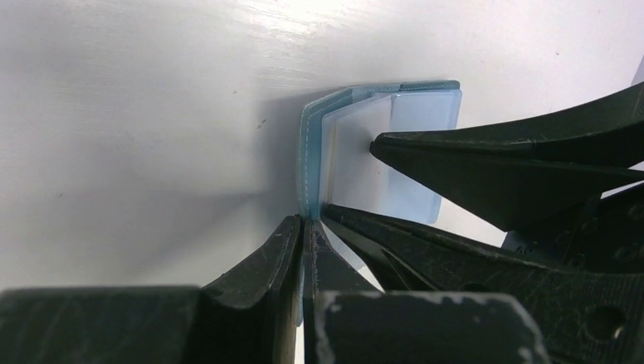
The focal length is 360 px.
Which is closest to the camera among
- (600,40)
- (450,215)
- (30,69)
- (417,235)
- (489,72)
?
(30,69)

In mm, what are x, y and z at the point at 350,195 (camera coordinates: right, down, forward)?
(16, 7, 201)

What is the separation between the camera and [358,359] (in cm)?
3.0

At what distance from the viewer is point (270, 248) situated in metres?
0.105

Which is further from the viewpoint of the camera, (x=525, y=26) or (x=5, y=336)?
(x=525, y=26)

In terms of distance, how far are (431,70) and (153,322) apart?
0.735 ft

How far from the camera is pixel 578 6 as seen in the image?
0.331 metres

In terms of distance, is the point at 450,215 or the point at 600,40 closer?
the point at 450,215

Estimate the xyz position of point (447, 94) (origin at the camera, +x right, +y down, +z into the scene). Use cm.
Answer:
(8.2, -5.7, 23.5)

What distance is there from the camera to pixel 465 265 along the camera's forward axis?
113 mm

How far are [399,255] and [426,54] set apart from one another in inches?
5.44

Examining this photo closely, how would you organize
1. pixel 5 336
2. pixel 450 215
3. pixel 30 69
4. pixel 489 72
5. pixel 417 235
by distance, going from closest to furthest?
pixel 5 336, pixel 30 69, pixel 417 235, pixel 489 72, pixel 450 215

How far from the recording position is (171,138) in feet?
0.441

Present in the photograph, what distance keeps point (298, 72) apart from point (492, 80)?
0.608 ft

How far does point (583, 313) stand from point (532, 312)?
0.011 m

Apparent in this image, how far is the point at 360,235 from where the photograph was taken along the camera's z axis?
145 millimetres

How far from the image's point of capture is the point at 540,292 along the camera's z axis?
92 millimetres

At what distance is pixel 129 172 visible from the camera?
0.129m

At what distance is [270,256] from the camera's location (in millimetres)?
98

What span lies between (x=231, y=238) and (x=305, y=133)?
0.064 m

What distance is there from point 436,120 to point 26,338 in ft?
0.770

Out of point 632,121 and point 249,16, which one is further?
point 249,16

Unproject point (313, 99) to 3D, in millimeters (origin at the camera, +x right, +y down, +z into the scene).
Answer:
(-4, -39, 172)
